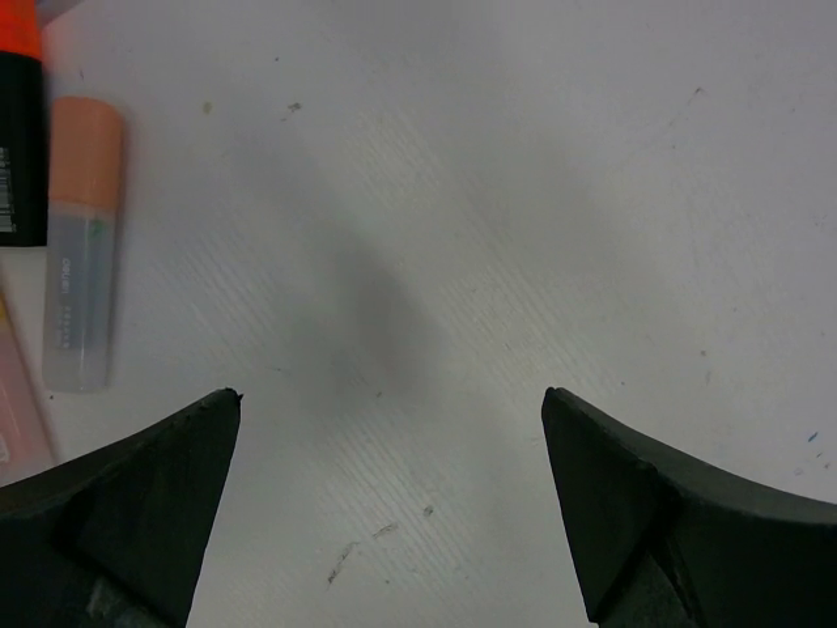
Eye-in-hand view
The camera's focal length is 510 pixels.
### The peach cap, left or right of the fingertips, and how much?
123 mm left.

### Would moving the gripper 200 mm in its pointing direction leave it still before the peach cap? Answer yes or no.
No.

